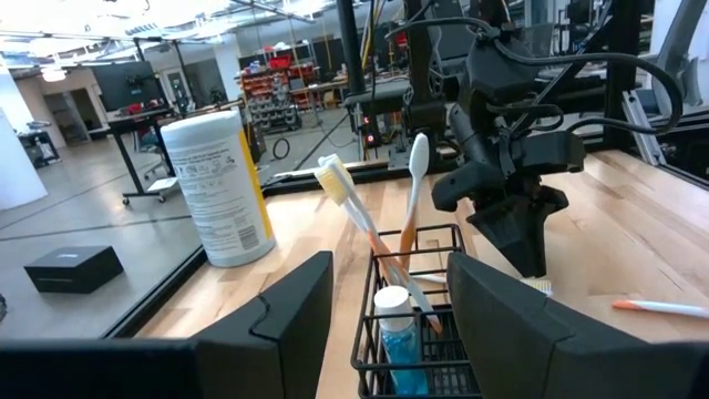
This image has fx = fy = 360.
Operator: What distance lies between the white-capped blue bottle and the tips of the gripper? Use cm.
Robot: 13.5
